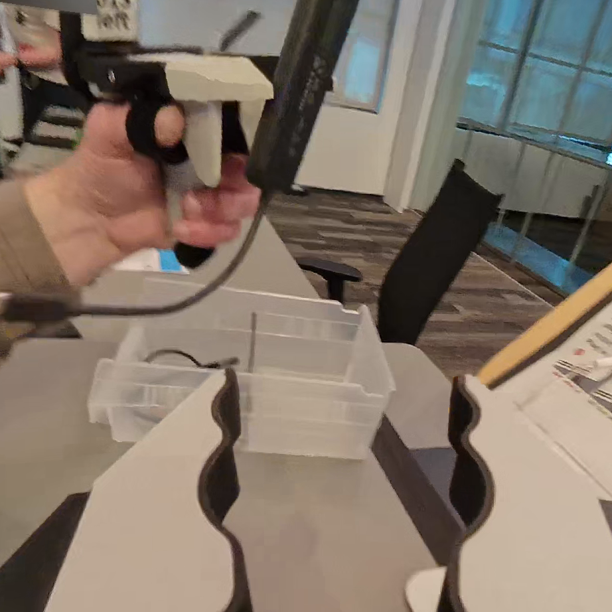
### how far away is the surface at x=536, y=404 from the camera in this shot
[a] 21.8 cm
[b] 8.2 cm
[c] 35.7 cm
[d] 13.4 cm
[c]

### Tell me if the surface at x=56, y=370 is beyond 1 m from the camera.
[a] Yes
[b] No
[b]

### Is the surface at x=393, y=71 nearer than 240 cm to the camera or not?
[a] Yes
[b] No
[b]

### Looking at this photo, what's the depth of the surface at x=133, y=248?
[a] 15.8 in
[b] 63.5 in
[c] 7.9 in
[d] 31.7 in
[a]

